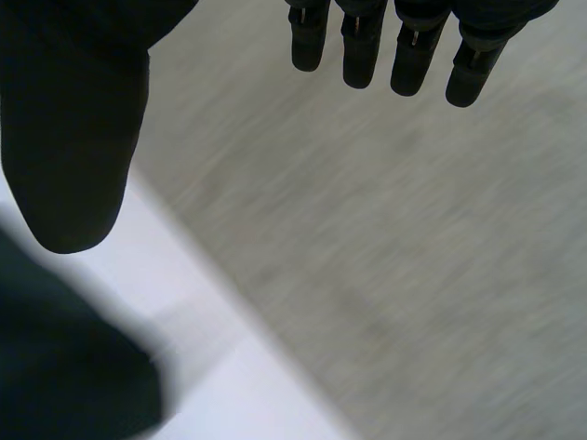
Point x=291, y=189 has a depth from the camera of 60.7 cm.
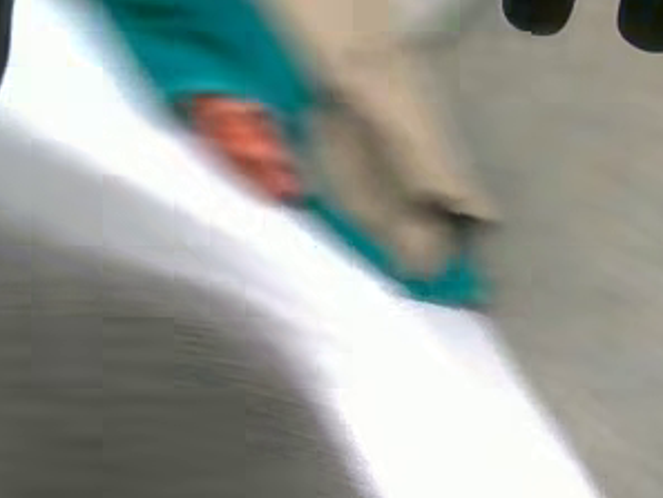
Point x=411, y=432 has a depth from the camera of 44.8 cm.
